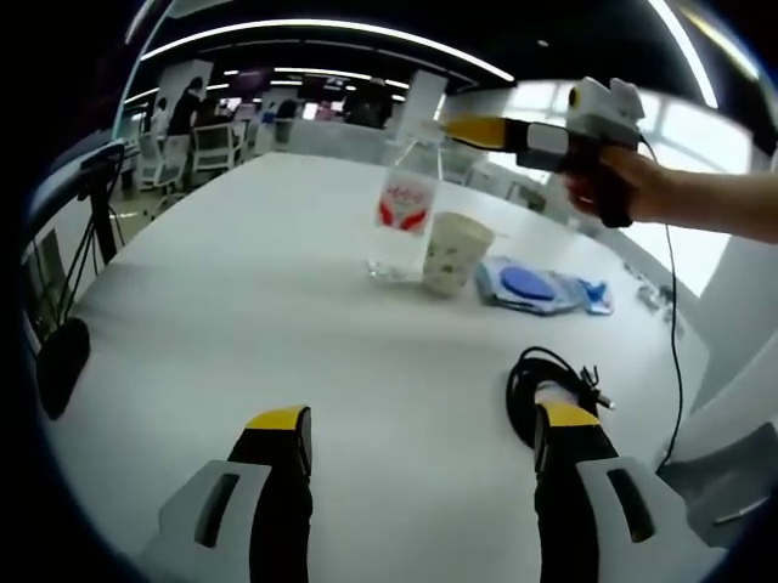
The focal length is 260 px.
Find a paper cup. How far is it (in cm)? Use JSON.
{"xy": [460, 242], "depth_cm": 24.8}
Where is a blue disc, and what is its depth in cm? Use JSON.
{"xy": [517, 279], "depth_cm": 36.8}
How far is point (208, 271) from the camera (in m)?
0.206
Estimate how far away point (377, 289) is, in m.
0.268
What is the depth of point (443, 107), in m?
4.767
